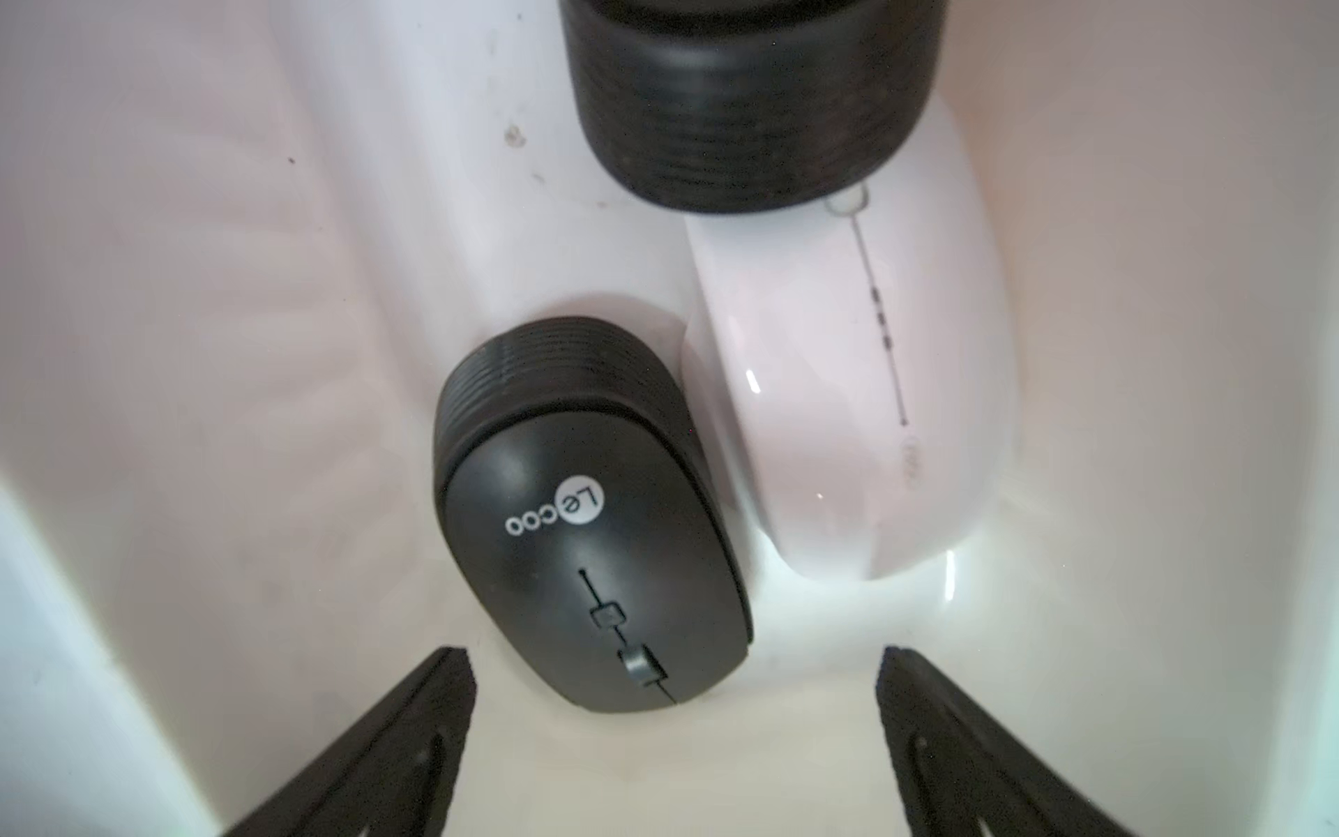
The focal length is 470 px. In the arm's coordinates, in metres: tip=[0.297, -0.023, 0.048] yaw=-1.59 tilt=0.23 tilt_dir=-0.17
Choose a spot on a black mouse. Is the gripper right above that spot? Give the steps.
Black mouse: at (586, 552)
Spot straight below the gripper: (671, 634)
Offset right in the image ≈ -0.017 m
Offset up in the image ≈ 0.023 m
Image right, in the arm's axes = (cos(yaw), sin(yaw)) = (cos(-1.59), sin(-1.59)) = (-0.019, -1.000)
Image up, in the arm's axes = (-sin(yaw), cos(yaw)) = (1.000, -0.019)
Move = offset right * image right + offset up * image up = -0.017 * (-0.019, -1.000) + 0.023 * (1.000, -0.019) = (0.023, 0.017) m
Goal = tip + move = (0.297, -0.023) + (0.023, 0.017) = (0.320, -0.006) m
Length of the move = sqrt(0.023^2 + 0.017^2) = 0.029 m
Lined up (within 0.02 m)? 0.029 >= 0.02, so no
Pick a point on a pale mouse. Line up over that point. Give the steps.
Pale mouse: at (855, 405)
Spot straight below the gripper: (671, 634)
Offset right in the image ≈ 0.034 m
Offset up in the image ≈ 0.052 m
Image right, in the arm's axes = (cos(yaw), sin(yaw)) = (cos(-1.59), sin(-1.59)) = (-0.019, -1.000)
Image up, in the arm's axes = (-sin(yaw), cos(yaw)) = (1.000, -0.019)
Move = offset right * image right + offset up * image up = 0.034 * (-0.019, -1.000) + 0.052 * (1.000, -0.019) = (0.051, -0.035) m
Goal = tip + move = (0.297, -0.023) + (0.051, -0.035) = (0.348, -0.058) m
Length of the move = sqrt(0.051^2 + (-0.035)^2) = 0.062 m
Lined up before moving (within 0.02 m)? 0.062 >= 0.02, so no
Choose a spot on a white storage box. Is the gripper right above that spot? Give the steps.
White storage box: at (145, 363)
Spot straight below the gripper: (671, 634)
Offset right in the image ≈ -0.080 m
Offset up in the image ≈ 0.061 m
Image right, in the arm's axes = (cos(yaw), sin(yaw)) = (cos(-1.59), sin(-1.59)) = (-0.019, -1.000)
Image up, in the arm's axes = (-sin(yaw), cos(yaw)) = (1.000, -0.019)
Move = offset right * image right + offset up * image up = -0.080 * (-0.019, -1.000) + 0.061 * (1.000, -0.019) = (0.063, 0.079) m
Goal = tip + move = (0.297, -0.023) + (0.063, 0.079) = (0.360, 0.056) m
Length of the move = sqrt(0.063^2 + 0.079^2) = 0.101 m
Lined up (within 0.02 m)? 0.101 >= 0.02, so no
